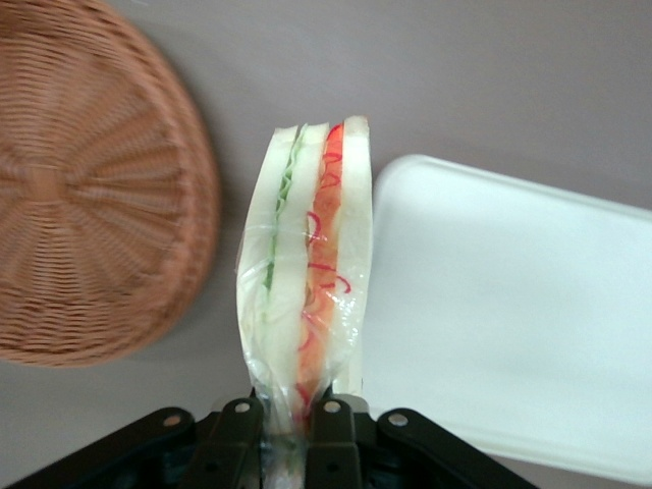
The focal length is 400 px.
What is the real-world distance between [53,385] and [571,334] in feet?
1.671

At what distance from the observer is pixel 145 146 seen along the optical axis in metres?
0.311

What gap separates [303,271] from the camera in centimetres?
14.0

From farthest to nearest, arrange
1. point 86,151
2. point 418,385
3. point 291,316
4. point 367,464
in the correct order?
point 418,385 → point 86,151 → point 291,316 → point 367,464

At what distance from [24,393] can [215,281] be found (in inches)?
9.37

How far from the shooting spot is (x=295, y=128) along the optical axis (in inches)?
7.14

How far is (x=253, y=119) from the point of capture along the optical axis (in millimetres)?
320

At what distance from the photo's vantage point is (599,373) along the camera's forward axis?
38.2 cm

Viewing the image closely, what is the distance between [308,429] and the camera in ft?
0.398

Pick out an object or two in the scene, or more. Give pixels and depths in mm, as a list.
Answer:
- tray (508,317): 367 mm
- basket (92,194): 321 mm
- wrapped sandwich (303,279): 139 mm

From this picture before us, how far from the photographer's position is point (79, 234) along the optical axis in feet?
1.089

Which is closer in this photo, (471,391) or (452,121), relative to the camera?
(452,121)

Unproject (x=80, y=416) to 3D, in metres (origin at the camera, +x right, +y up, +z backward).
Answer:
(-0.256, -0.172, -0.406)

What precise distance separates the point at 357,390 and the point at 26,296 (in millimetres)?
340

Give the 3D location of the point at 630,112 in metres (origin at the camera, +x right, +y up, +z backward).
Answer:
(0.242, 0.110, -0.315)

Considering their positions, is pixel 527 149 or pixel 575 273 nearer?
pixel 527 149

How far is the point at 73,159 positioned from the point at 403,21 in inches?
11.01

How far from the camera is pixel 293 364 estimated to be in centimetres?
12.8
